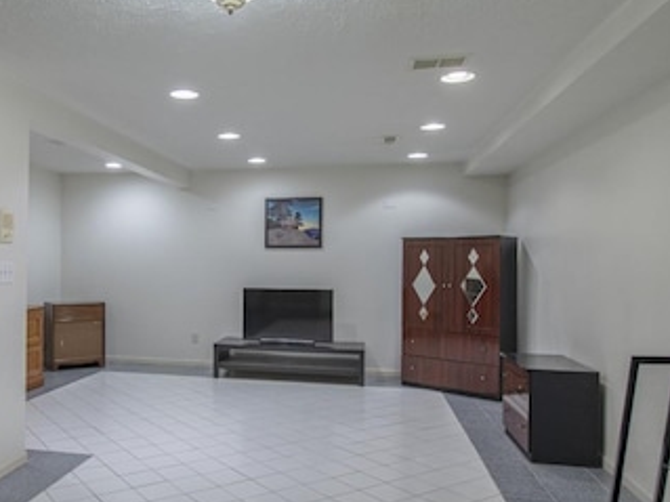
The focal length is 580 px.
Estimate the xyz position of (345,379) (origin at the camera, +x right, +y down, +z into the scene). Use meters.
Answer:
(0.07, 1.48, 6.70)

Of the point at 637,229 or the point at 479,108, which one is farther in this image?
the point at 479,108

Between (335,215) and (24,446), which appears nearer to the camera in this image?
(24,446)

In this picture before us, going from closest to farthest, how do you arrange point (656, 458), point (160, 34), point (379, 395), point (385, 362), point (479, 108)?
1. point (160, 34)
2. point (656, 458)
3. point (479, 108)
4. point (379, 395)
5. point (385, 362)

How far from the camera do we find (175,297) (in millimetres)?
7295

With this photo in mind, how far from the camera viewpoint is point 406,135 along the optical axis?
17.8ft

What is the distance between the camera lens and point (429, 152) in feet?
20.9

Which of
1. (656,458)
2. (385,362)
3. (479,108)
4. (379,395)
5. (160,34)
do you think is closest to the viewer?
(160,34)

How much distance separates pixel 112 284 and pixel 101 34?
17.1 feet

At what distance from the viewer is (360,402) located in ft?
18.8

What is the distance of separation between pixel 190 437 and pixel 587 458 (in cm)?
278

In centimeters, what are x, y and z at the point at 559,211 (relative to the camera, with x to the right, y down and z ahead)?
(181, -32, 525)

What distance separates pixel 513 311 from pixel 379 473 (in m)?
3.06

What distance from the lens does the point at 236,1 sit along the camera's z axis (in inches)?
75.6

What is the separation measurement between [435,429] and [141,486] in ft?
8.32

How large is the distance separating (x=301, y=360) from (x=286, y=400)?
1269 mm

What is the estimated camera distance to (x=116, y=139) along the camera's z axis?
16.0 ft

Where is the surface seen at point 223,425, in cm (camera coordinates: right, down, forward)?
(-94, 145, 467)

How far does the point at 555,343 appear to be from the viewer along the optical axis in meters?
5.34

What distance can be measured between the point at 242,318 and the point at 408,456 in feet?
11.5

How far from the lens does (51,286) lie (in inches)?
283

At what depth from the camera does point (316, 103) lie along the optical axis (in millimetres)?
4215

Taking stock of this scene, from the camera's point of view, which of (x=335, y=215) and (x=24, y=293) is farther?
(x=335, y=215)
